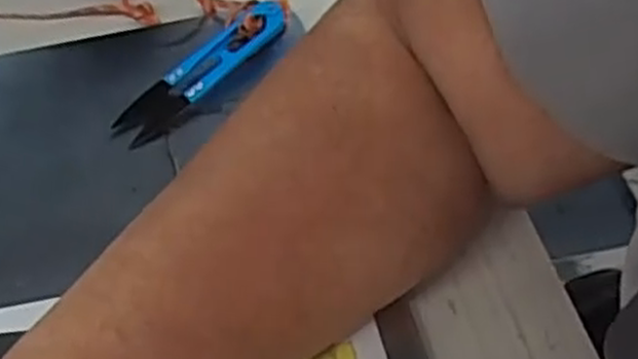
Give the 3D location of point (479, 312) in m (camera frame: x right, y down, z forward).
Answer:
(0.064, 0.053, 0.340)

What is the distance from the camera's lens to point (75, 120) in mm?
390

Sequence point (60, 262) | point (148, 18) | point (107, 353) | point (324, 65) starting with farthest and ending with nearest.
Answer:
1. point (148, 18)
2. point (60, 262)
3. point (324, 65)
4. point (107, 353)

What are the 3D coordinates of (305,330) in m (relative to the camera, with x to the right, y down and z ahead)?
(-0.005, 0.052, 0.284)

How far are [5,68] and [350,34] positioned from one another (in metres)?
0.196

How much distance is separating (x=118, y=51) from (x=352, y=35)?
161 millimetres

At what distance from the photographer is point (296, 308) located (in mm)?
281

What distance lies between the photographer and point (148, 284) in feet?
0.887

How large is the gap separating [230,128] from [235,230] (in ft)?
0.157

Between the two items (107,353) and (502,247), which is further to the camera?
(502,247)

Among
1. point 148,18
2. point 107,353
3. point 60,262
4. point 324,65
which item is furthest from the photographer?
point 148,18

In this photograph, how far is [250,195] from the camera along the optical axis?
0.284 metres

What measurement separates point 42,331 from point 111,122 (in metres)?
0.148

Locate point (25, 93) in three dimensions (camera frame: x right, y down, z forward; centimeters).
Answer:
(-14.5, -4.3, 39.4)

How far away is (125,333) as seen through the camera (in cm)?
26.0

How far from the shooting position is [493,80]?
29.4cm

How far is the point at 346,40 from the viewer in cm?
31.1

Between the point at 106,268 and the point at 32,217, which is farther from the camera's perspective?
the point at 32,217

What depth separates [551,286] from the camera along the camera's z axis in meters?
0.348

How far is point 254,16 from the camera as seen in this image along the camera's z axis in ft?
1.351

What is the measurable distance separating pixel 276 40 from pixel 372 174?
15.8 centimetres

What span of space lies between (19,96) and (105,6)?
3.07 inches
